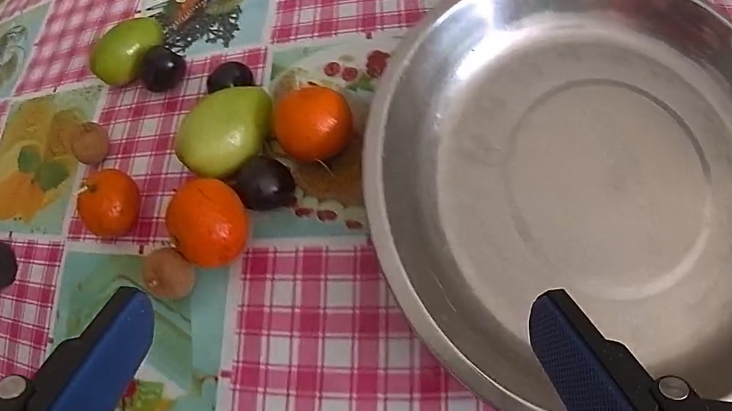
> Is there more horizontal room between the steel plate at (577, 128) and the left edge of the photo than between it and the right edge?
Yes
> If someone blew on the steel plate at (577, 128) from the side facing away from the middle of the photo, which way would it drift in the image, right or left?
Left
